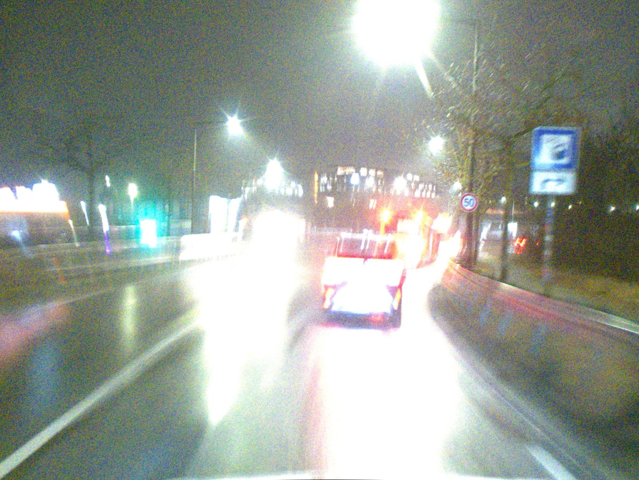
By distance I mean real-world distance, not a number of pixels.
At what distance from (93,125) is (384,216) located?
17.3m

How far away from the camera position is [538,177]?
9.48 metres

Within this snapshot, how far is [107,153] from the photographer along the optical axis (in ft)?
83.3

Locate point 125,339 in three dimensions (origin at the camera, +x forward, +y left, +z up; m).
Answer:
(9.65, 2.89, -1.41)

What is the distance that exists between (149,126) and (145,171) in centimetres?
1257

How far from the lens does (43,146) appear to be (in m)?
23.6

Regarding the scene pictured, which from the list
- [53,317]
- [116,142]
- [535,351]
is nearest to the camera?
[535,351]

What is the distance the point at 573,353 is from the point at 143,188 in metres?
33.5

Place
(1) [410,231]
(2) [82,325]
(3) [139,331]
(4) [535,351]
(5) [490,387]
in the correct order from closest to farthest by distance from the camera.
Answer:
1. (5) [490,387]
2. (4) [535,351]
3. (3) [139,331]
4. (2) [82,325]
5. (1) [410,231]

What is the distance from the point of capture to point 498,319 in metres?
12.6

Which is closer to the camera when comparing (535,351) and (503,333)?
(535,351)

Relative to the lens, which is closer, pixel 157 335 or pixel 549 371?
pixel 549 371

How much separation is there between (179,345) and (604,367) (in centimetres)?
564

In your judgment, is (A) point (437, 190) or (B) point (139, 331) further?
(A) point (437, 190)

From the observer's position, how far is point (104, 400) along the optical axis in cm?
618

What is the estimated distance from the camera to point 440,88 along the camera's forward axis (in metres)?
13.3

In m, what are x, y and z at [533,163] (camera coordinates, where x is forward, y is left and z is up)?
(9.53, -3.18, 1.08)

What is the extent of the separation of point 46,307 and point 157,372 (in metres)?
6.83

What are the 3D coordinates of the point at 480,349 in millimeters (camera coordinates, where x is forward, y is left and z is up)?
(8850, -2213, -1427)

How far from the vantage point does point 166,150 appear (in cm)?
3844

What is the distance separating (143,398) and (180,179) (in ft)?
109

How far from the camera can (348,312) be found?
12457 millimetres

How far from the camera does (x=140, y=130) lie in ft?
84.5
